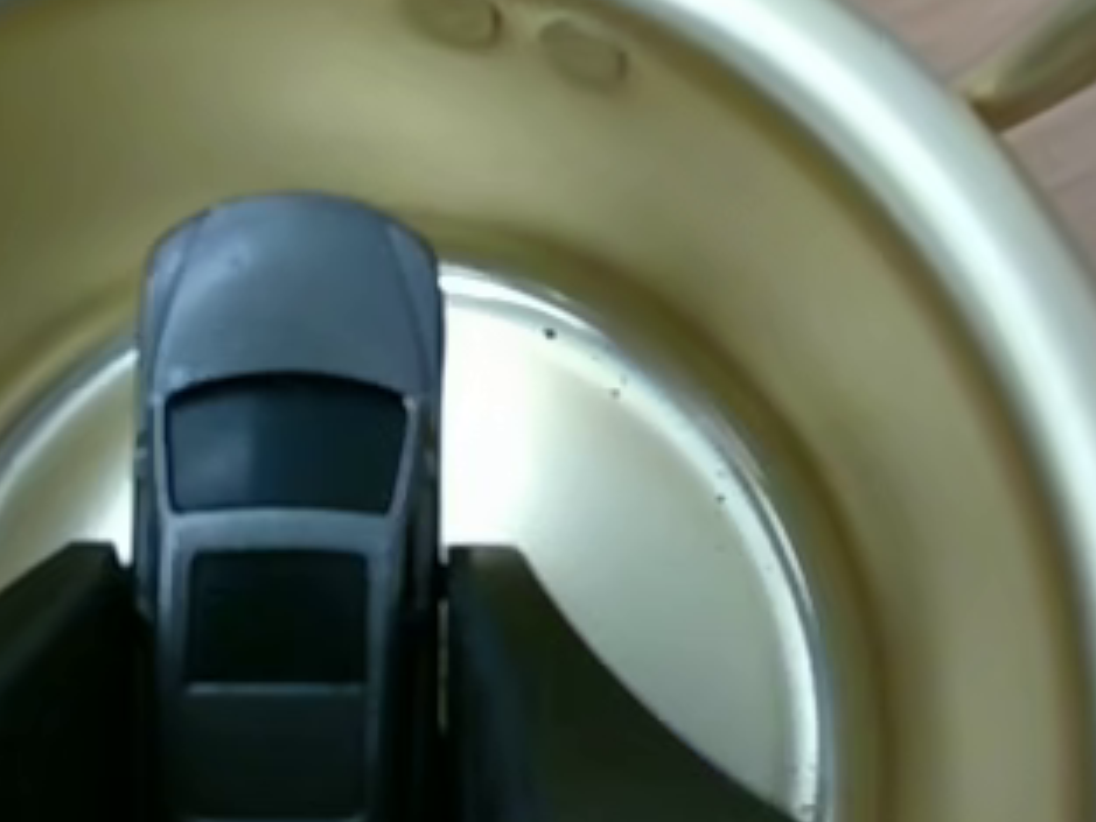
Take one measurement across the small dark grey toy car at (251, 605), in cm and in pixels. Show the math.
Actual size ≈ 2.2 cm
Opposite edges: (141, 603), (435, 610)
Apparent size = √((435 - 141)² + (610 - 603)²) = 294 px
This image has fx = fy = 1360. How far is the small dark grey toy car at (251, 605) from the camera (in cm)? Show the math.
Distance = focal length × actual size / apparent size = 1360 × 2.2 / 294 = 10.2 cm
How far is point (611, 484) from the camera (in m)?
0.17
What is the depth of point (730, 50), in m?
0.12
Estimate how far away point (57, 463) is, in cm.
17.0
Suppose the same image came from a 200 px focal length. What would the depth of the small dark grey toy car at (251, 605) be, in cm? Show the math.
Distance = focal length × actual size / apparent size = 200 × 2.2 / 294 = 1.5 cm
